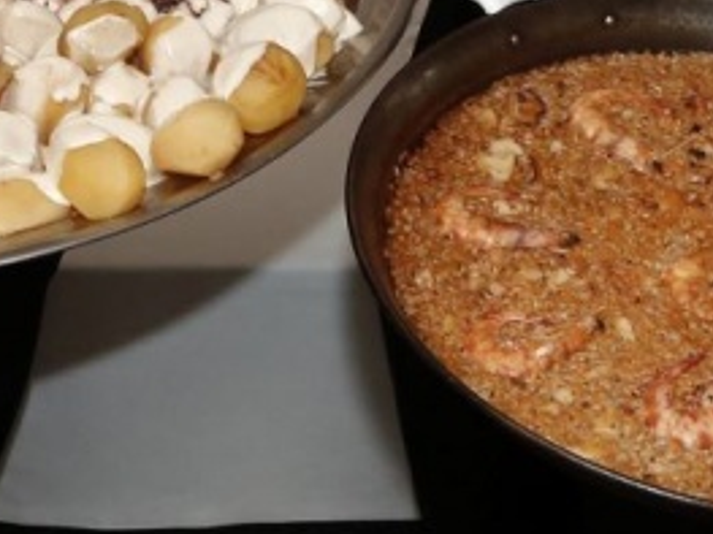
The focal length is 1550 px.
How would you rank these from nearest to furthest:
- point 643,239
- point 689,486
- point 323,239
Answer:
point 689,486 → point 643,239 → point 323,239

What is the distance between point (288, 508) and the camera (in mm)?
2181

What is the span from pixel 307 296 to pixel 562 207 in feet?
2.03

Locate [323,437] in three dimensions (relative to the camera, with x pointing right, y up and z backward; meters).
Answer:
(-0.04, -0.23, -2.09)

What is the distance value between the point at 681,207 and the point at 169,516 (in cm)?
106

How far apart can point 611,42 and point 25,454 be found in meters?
1.05

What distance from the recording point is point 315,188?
197cm

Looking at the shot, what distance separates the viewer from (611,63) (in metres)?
1.49

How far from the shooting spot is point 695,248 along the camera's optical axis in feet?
4.32

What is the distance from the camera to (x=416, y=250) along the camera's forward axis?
132 centimetres

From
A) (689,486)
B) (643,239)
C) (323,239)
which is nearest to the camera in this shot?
(689,486)

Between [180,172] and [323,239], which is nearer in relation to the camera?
[180,172]

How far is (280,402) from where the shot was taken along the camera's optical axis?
2.04 metres

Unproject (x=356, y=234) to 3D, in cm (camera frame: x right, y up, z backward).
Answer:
(0, 3, -119)

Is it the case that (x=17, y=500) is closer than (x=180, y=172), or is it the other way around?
(x=180, y=172)

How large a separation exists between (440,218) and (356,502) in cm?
92

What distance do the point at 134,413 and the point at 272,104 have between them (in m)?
0.88

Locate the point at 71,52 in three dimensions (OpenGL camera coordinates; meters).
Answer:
(-0.24, 0.18, -1.31)

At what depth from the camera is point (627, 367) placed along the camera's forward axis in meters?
1.22

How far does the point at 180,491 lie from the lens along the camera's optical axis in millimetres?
2148

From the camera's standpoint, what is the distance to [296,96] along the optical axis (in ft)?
4.16

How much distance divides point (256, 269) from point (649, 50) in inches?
24.0
